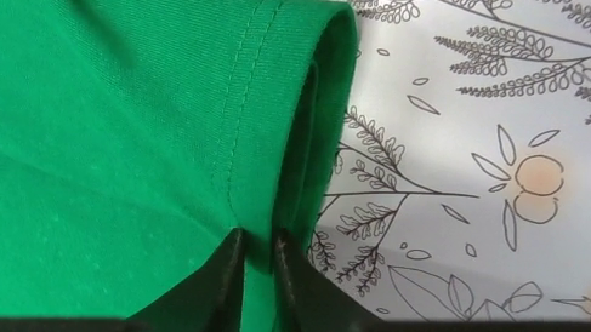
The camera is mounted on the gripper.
How far forward of the tool tip is the green fabric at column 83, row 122, along the tool axis? 4.2 cm
Is the tool tip left of the green fabric? Nope
